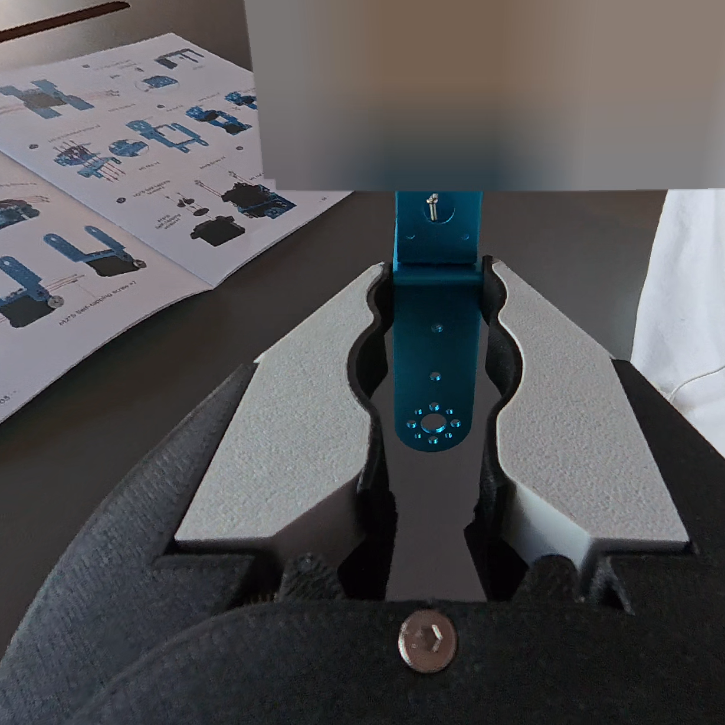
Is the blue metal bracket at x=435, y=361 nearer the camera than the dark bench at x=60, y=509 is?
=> yes
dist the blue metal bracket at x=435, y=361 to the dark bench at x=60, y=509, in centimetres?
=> 16.7 cm
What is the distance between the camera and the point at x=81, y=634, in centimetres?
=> 6.5 cm
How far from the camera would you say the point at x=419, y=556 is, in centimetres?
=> 20.7 cm
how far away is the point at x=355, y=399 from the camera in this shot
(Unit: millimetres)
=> 88 mm
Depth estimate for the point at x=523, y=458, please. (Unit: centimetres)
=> 7.3 cm
